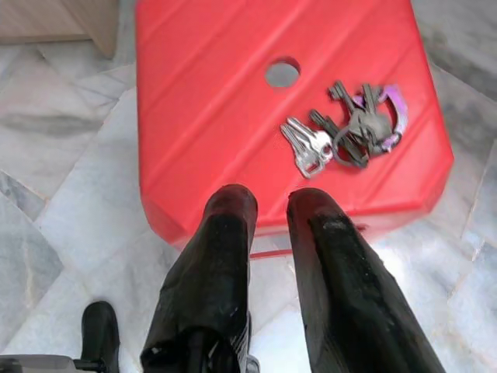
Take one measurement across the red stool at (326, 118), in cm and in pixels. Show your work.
True size ~ 25.1 cm
Edges: (139, 123), (441, 116)
Apparent size = sqrt((441 - 139)**2 + (123 - 116)**2) = 302 px
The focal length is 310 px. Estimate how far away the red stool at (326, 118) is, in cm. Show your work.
Depth = focal length * true size / apparent size = 310 * 25.1 / 302 = 25.8 cm
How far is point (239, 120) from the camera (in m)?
0.26
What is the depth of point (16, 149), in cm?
73.1
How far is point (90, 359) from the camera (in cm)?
56.5
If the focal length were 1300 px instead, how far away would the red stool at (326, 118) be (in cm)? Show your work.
Depth = focal length * true size / apparent size = 1300 * 25.1 / 302 = 108.0 cm
